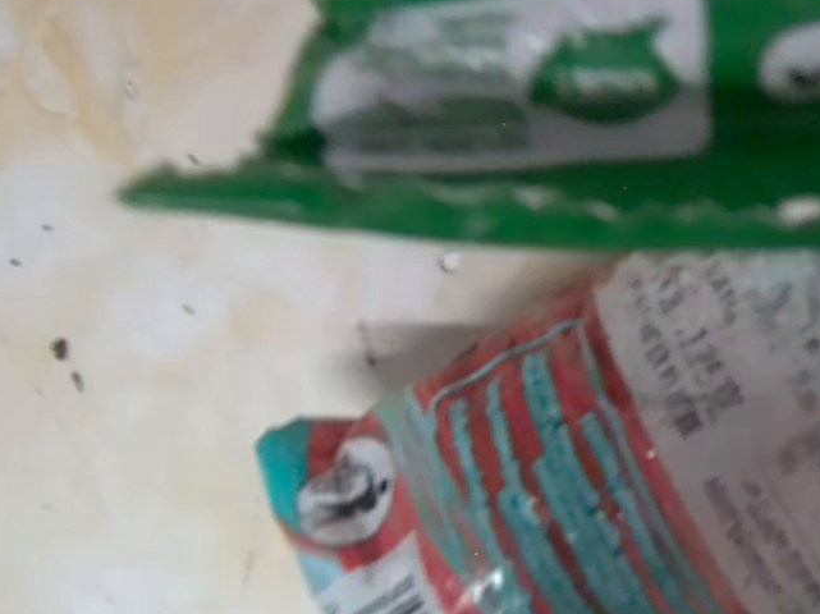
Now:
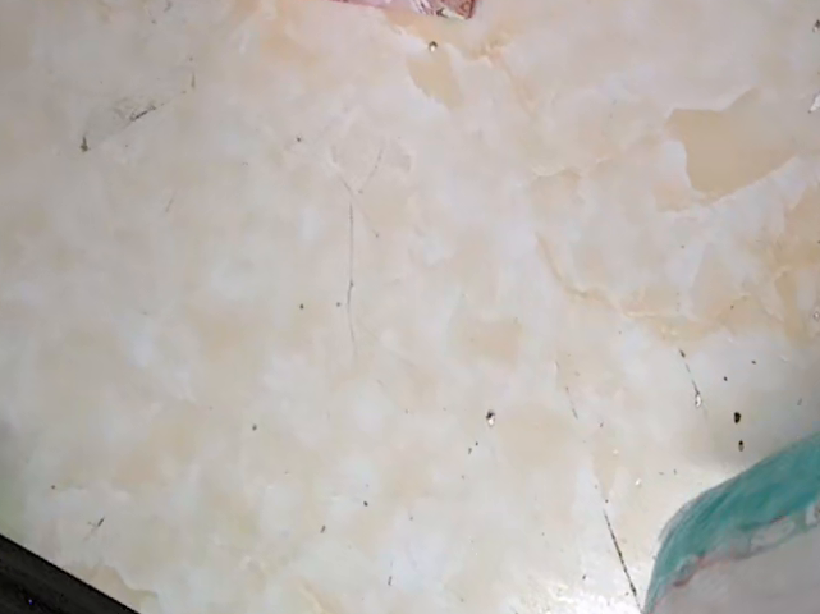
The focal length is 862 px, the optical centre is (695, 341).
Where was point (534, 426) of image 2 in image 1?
out of view
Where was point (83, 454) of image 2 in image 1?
out of view
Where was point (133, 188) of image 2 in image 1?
out of view
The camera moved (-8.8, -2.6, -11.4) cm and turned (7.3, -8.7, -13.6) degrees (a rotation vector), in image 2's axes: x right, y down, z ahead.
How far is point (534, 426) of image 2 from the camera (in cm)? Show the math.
Match in image 1: out of view, so can't triangulate
Estimated depth ~ 28.5 cm
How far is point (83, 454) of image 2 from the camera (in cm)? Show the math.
Match in image 1: out of view, so can't triangulate
Estimated depth ~ 36.2 cm
